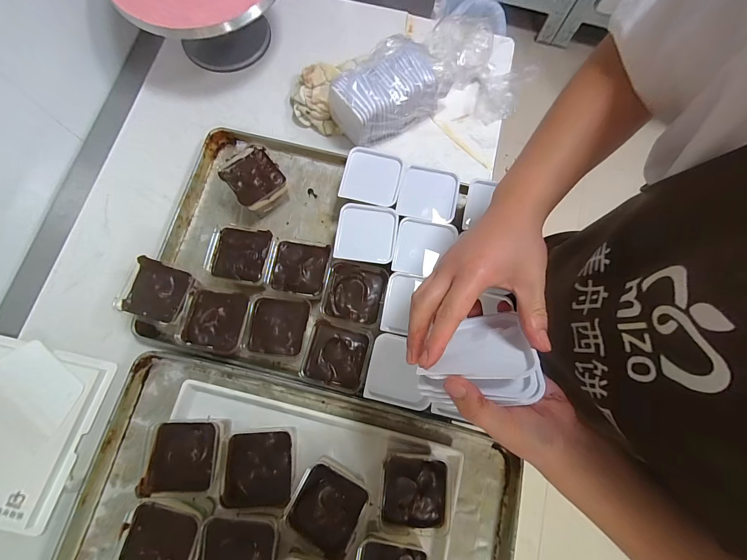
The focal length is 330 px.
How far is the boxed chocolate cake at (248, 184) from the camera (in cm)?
57.6
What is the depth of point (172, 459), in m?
0.41
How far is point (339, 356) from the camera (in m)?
0.48
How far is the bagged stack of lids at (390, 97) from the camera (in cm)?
61.4
